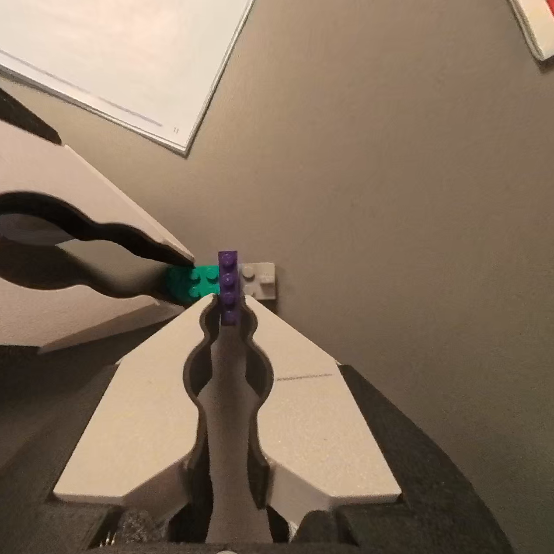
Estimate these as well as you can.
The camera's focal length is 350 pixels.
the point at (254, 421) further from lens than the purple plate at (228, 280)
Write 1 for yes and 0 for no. 0
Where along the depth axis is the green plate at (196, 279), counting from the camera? approx. 15.2 cm
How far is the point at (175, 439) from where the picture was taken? approx. 6.8 cm
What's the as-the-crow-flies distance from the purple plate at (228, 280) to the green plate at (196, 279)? approx. 1.7 cm
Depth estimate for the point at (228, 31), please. approx. 17.7 cm
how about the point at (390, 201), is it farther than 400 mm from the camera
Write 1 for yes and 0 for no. 0
